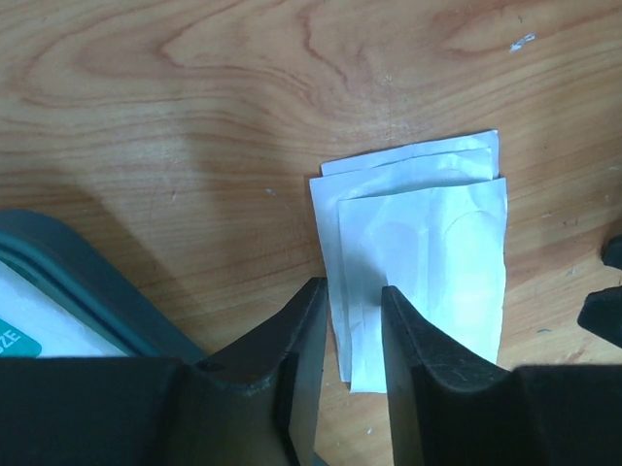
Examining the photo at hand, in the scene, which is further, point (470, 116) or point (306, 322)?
point (470, 116)

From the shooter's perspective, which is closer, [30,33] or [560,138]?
[30,33]

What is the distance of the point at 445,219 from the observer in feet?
0.476

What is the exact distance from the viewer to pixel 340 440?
0.183 meters

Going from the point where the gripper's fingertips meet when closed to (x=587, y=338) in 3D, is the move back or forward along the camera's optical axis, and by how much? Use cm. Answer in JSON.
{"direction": "forward", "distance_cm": 3.6}

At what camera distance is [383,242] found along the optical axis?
14.4 centimetres

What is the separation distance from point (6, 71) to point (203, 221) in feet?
0.206

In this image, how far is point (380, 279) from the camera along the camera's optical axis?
14.9 cm

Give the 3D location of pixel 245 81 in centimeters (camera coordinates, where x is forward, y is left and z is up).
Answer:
(12.5, 1.9, 4.4)

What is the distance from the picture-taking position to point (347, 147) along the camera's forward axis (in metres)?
0.136

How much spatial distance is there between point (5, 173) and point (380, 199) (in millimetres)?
109

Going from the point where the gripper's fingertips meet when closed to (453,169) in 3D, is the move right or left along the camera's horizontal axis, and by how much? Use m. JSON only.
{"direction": "right", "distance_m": 0.034}

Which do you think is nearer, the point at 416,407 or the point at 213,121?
the point at 416,407

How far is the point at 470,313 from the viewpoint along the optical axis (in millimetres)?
161

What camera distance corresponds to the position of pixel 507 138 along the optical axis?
143 mm

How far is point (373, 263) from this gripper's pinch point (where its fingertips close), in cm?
1.2

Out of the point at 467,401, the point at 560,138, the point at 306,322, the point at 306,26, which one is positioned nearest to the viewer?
the point at 467,401

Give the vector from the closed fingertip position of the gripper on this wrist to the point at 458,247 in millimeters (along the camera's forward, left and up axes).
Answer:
(1, -39, 15)

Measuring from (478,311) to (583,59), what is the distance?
3.89 inches

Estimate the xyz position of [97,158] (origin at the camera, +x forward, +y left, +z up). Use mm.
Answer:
(128, 61, 21)

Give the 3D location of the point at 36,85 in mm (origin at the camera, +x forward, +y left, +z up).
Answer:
(119, 73, 39)

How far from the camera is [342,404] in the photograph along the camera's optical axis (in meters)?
0.176

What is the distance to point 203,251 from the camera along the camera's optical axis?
0.142m

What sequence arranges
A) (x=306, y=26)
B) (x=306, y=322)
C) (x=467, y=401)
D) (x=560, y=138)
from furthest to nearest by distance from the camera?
(x=560, y=138)
(x=306, y=26)
(x=306, y=322)
(x=467, y=401)

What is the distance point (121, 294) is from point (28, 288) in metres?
0.023

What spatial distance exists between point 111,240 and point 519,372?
13.1cm

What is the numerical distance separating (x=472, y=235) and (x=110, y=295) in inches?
4.71
